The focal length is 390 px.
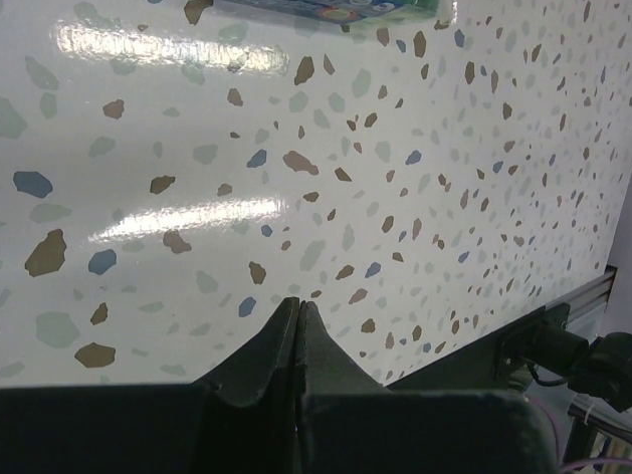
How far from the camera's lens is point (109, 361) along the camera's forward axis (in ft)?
0.76

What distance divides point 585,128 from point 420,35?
0.34 metres

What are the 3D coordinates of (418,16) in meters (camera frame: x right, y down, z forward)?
(0.060, -0.129, 0.227)

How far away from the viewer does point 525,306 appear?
55.0 cm

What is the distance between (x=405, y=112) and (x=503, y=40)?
142mm

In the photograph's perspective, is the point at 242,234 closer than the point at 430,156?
Yes

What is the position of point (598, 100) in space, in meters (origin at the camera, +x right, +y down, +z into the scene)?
(0.372, -0.179, 0.506)

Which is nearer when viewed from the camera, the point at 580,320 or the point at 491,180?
the point at 491,180

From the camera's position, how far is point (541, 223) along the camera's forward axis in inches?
19.97

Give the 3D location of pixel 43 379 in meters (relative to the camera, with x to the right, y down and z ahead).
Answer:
(-0.150, 0.078, 0.214)

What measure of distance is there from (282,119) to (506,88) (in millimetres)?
258

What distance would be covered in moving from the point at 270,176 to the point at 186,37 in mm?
93

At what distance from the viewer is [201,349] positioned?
26.6cm

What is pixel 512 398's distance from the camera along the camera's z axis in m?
0.03

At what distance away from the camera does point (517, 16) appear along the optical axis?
36.5 cm

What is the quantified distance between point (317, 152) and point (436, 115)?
12.8 centimetres

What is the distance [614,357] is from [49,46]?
614mm

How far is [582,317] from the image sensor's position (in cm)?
68.6

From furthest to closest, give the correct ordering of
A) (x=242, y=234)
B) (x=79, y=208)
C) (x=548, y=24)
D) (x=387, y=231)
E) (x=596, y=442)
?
(x=596, y=442) → (x=548, y=24) → (x=387, y=231) → (x=242, y=234) → (x=79, y=208)

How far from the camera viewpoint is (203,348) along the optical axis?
0.877 ft

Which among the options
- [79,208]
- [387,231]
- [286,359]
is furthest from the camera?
[387,231]

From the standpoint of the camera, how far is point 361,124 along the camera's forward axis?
0.29 metres

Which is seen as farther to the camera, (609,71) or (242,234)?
(609,71)
